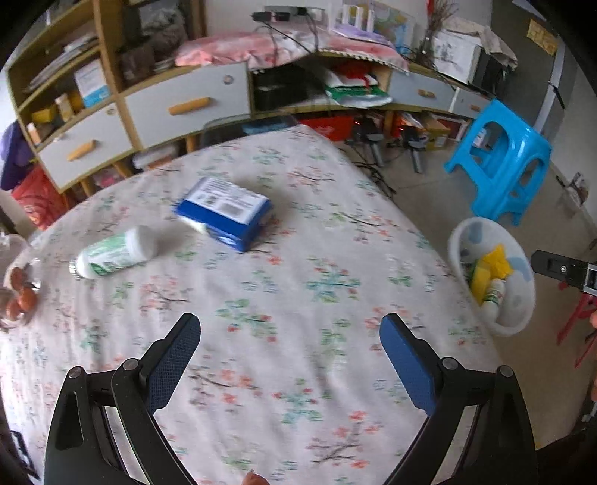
Q1. Check whether the camera can see a floral tablecloth.
A1. yes

Q2. Give me the depth of point (216, 391).
A2. 14.6 cm

